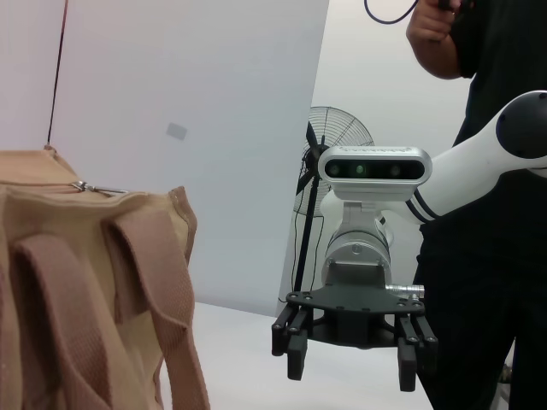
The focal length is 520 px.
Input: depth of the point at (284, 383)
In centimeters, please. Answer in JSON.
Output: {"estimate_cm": 61.1}
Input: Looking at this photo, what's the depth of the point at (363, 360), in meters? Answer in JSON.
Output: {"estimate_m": 0.720}
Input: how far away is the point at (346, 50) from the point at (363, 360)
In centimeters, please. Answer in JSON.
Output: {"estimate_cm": 197.5}
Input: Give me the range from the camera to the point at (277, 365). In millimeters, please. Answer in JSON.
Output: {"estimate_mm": 655}
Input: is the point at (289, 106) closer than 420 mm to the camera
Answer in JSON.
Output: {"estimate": false}
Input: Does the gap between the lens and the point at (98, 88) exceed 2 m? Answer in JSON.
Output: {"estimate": false}
